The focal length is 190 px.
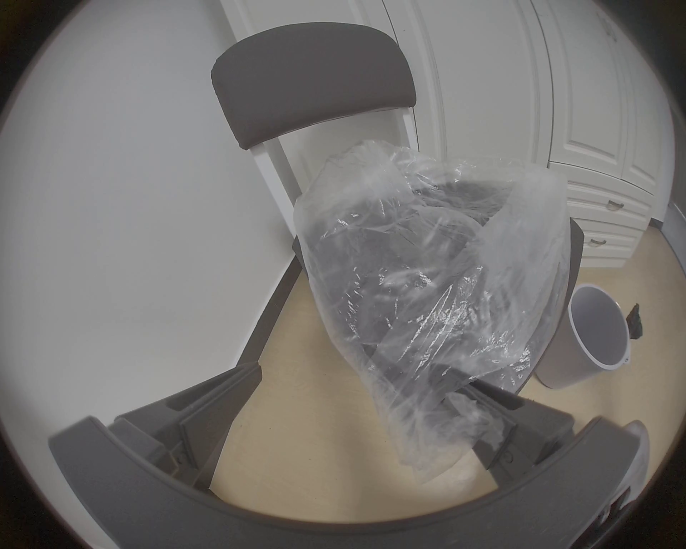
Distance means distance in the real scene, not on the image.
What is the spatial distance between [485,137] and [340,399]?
2.750 ft

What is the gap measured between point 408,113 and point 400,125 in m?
0.04

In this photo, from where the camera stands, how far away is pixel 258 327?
687 millimetres

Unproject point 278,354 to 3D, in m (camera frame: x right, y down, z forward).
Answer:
(-0.251, 0.307, 0.663)

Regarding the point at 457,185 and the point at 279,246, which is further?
the point at 279,246

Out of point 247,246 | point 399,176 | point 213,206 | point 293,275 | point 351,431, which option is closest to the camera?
point 399,176

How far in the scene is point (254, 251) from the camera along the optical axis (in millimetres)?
693

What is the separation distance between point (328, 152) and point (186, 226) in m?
0.47

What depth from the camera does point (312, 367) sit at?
0.59 meters

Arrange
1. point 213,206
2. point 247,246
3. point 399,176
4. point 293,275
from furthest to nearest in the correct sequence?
point 293,275
point 247,246
point 213,206
point 399,176

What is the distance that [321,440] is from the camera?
41.9 centimetres

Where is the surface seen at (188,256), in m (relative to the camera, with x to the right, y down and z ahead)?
(-0.454, -0.057, 0.444)

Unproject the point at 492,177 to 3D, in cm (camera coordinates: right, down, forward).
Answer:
(23.6, -15.5, 22.1)

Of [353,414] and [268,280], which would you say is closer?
[353,414]

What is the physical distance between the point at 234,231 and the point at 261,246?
0.14m

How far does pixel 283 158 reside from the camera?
51.7cm

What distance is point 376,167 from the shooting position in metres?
0.22

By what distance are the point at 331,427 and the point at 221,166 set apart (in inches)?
36.24

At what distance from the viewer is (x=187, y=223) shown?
1.427ft

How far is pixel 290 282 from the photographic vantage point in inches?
35.03

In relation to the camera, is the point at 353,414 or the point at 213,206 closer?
the point at 353,414

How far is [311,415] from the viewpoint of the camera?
479 millimetres

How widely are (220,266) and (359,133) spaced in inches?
23.22
